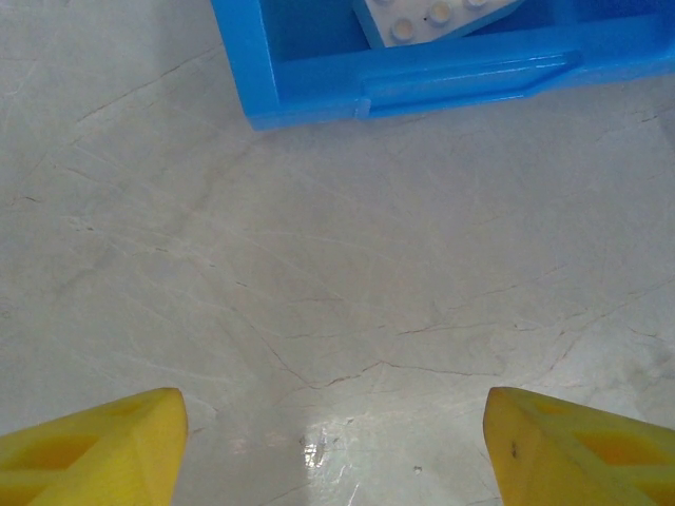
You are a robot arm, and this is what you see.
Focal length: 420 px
The distance between the lens and the point at <543, 471> is 7 cm.
Measured from the camera, the point at <219, 390> is 20 cm away.
The image puts the point at <197, 65> at a depth of 18 cm.
In camera coordinates, the point at <371, 404> has a depth of 20 cm.
The point at <590, 38> lies at roughly 14 cm from the camera.
